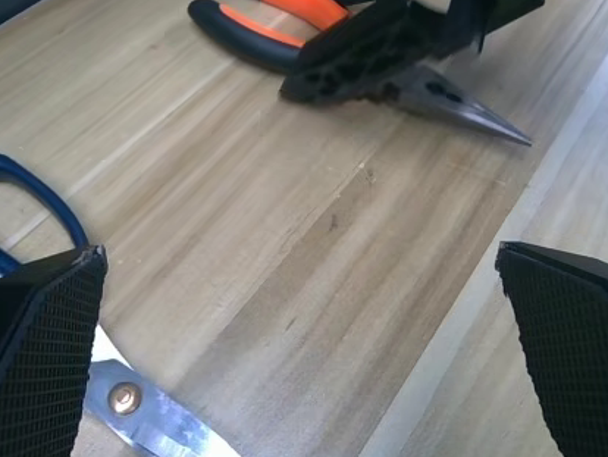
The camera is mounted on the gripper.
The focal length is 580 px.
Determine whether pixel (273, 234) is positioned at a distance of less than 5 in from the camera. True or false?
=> false
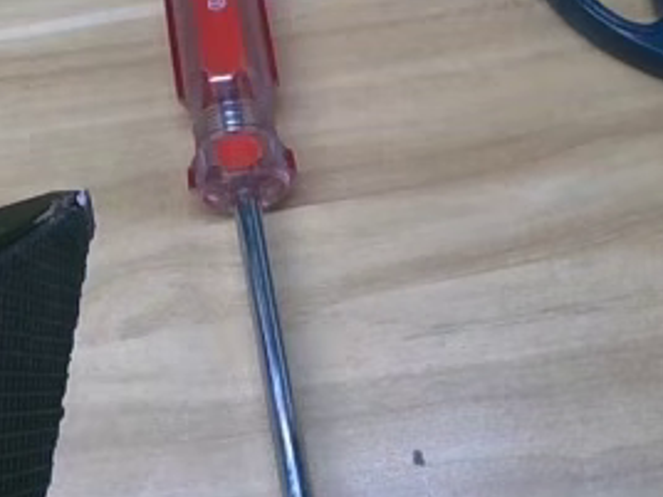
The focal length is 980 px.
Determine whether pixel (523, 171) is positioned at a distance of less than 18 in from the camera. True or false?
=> true
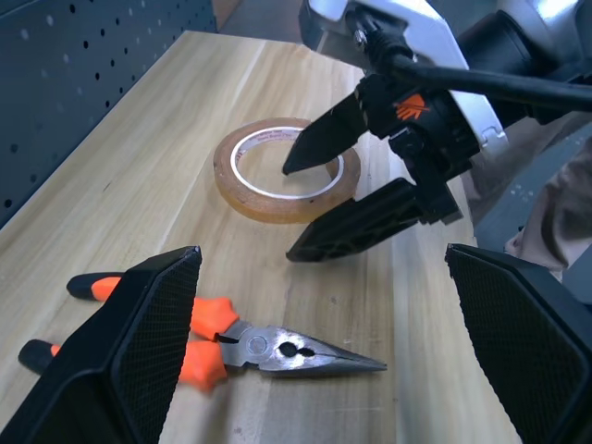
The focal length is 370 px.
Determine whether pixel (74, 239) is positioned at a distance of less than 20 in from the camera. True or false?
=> true
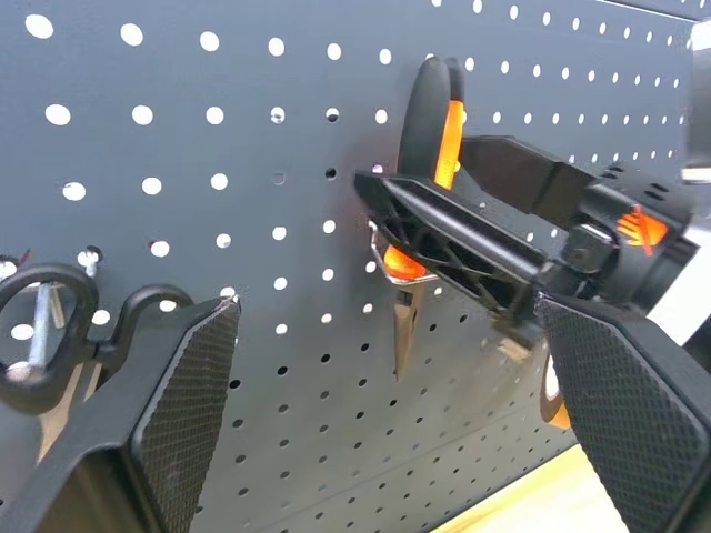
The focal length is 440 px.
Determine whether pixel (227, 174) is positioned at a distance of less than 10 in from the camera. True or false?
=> true
